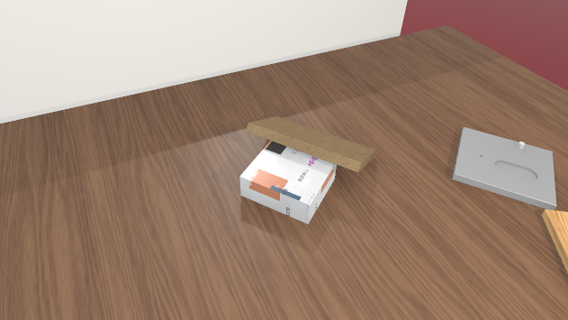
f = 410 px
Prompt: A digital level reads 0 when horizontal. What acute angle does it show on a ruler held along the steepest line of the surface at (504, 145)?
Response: 0 degrees.

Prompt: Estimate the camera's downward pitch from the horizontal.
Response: 43 degrees.

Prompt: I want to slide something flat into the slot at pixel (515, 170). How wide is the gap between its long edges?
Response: 1.0 inches.

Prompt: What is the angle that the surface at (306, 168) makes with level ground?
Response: 0 degrees.

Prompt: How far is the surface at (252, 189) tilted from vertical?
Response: 0 degrees.

